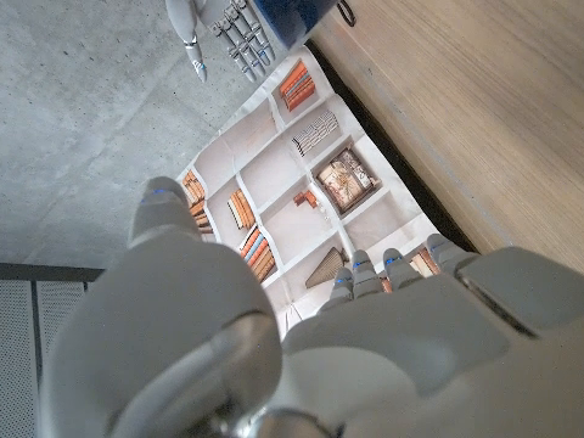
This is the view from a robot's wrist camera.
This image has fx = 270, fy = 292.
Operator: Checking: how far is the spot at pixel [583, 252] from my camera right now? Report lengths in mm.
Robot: 196
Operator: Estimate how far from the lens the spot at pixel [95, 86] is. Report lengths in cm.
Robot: 95.2
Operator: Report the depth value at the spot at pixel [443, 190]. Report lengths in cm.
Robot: 49.7
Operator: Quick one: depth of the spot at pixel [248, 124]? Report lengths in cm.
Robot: 95.9
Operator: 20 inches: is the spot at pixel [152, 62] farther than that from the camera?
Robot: Yes.
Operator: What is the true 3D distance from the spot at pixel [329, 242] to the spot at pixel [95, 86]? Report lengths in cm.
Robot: 88.0
